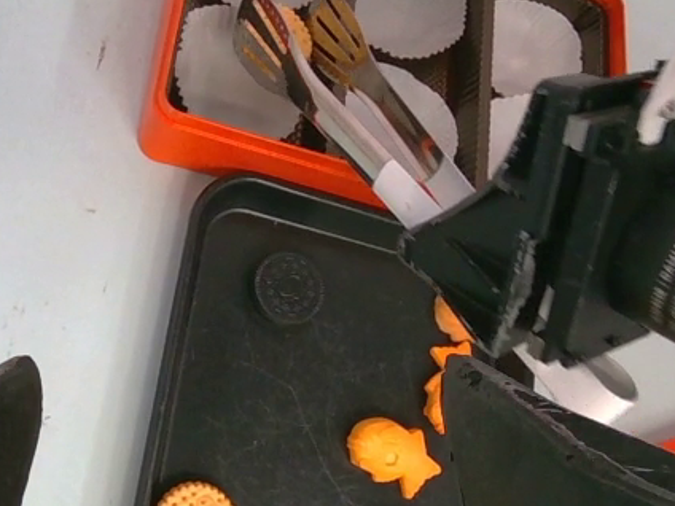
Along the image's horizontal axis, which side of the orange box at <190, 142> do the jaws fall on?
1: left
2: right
2
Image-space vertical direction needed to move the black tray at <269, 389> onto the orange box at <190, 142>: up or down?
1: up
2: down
1
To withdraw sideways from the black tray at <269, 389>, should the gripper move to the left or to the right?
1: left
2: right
1
